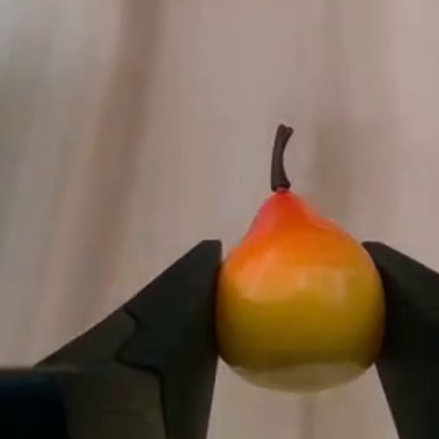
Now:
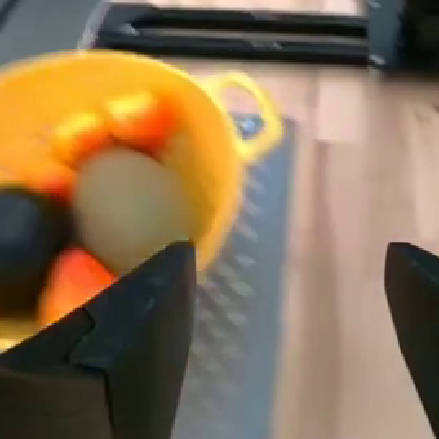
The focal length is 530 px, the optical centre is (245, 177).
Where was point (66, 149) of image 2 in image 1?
out of view
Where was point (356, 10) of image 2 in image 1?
out of view
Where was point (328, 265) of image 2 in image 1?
out of view
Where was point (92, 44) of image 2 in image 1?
out of view
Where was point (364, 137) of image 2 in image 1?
out of view
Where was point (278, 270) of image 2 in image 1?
out of view
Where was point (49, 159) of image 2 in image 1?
out of view
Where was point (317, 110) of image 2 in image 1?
out of view
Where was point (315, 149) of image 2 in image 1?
out of view
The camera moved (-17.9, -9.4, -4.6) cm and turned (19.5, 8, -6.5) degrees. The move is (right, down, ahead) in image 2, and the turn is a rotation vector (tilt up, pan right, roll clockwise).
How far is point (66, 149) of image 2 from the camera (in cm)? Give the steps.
In image 1: out of view, so can't triangulate
Depth ≈ 25.7 cm
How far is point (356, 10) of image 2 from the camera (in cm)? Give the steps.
In image 1: out of view, so can't triangulate
Depth ≈ 66.7 cm
